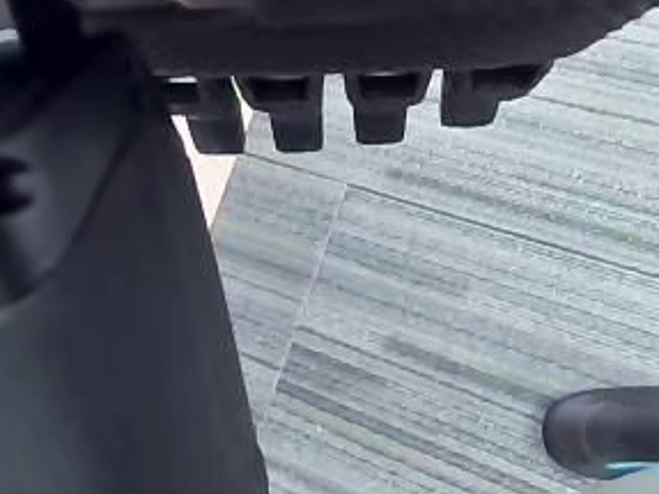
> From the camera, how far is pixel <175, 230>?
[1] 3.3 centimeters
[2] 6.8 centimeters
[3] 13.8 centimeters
[2] 6.8 centimeters
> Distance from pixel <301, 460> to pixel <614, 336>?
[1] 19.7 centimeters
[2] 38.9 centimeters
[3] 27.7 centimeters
[3] 27.7 centimeters
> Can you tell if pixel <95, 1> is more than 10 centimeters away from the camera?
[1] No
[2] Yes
[1] No
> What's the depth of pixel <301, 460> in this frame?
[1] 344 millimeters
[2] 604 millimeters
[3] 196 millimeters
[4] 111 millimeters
[2] 604 millimeters
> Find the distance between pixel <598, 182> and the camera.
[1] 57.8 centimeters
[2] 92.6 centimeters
[1] 57.8 centimeters
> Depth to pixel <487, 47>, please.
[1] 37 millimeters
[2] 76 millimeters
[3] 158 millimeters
[2] 76 millimeters
